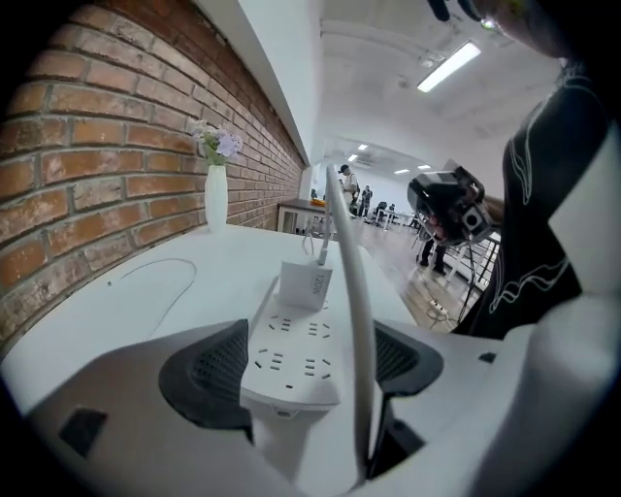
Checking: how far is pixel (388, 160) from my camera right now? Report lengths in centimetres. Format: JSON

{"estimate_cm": 388.2}

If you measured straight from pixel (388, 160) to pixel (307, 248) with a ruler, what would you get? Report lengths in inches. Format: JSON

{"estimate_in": 197.9}

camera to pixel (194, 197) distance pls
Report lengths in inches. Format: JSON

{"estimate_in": 15.9}

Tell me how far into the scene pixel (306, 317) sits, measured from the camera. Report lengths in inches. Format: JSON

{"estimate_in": 7.3}

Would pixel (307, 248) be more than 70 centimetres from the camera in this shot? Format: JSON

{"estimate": false}

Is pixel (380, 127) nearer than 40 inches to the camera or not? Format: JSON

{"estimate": false}

